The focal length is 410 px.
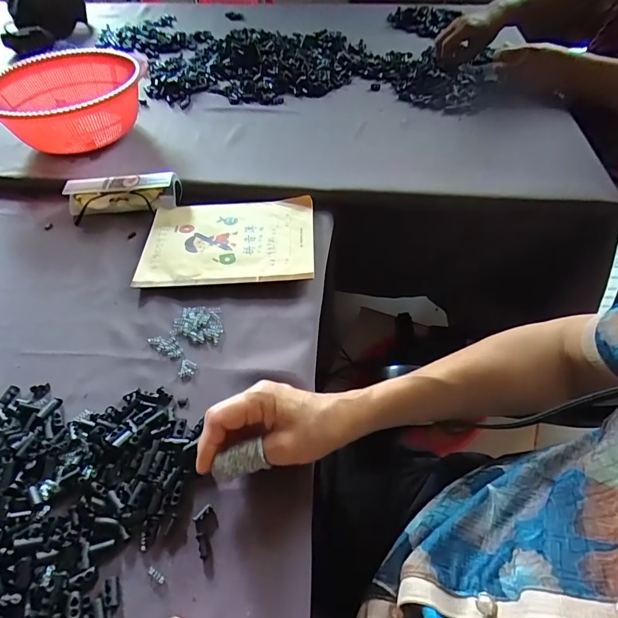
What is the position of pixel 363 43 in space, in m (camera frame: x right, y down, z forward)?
(0.120, -0.590, 0.904)

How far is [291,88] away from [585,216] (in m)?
0.547

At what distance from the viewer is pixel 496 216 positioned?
551 mm

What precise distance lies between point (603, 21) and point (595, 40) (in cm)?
20.6

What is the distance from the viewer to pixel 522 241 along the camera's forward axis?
0.609 meters

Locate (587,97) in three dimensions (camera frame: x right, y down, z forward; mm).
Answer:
(471, -358, 688)

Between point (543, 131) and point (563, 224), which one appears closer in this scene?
point (563, 224)

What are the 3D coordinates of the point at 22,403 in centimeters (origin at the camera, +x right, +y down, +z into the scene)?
(-26.9, 8.9, 38.3)

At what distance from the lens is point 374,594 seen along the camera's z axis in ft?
0.994

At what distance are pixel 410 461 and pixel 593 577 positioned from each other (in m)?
0.238

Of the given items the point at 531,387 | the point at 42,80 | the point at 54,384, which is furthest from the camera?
the point at 42,80

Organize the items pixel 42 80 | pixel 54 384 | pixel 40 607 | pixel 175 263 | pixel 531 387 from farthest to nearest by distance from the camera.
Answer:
pixel 42 80 > pixel 175 263 > pixel 54 384 > pixel 531 387 > pixel 40 607

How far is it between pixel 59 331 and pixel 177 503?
9.80 inches

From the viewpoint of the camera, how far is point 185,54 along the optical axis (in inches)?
37.09

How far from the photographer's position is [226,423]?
0.989 ft

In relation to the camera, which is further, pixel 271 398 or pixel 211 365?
pixel 211 365

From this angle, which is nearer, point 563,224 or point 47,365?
point 47,365

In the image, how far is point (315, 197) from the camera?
0.558m

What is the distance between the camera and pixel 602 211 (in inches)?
21.01

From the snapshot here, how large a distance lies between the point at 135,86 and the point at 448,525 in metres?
0.747

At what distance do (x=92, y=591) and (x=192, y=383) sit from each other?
0.171 m

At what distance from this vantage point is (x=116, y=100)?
654 mm

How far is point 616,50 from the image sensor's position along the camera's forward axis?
78.0 centimetres
